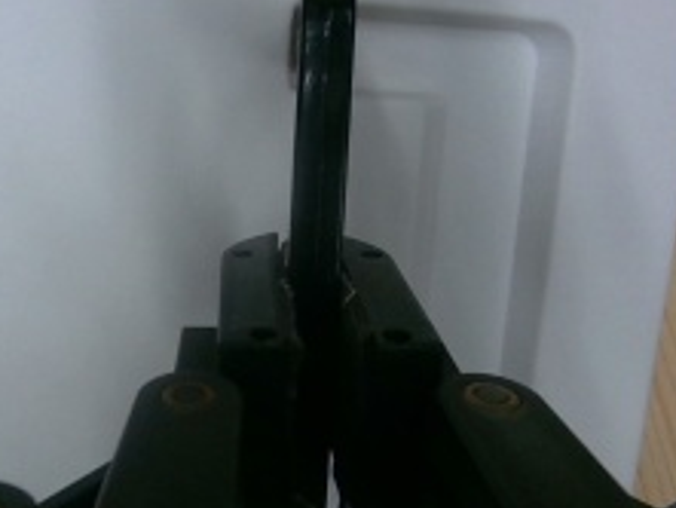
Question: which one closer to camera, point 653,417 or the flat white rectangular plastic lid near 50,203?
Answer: the flat white rectangular plastic lid near 50,203

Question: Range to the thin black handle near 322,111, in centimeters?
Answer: 8.8 centimeters

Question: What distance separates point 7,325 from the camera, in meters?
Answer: 0.138 meters

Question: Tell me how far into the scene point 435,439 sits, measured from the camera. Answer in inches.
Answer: 3.0 inches

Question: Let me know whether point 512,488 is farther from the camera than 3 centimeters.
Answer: yes

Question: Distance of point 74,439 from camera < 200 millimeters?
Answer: yes

